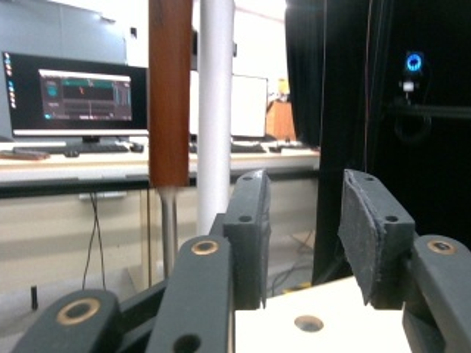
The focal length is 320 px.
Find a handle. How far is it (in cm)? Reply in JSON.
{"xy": [170, 88], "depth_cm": 12.8}
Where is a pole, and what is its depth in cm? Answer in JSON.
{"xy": [215, 111], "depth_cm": 16.4}
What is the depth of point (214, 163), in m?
0.175
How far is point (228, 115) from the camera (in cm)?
17.0
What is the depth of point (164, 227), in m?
0.146
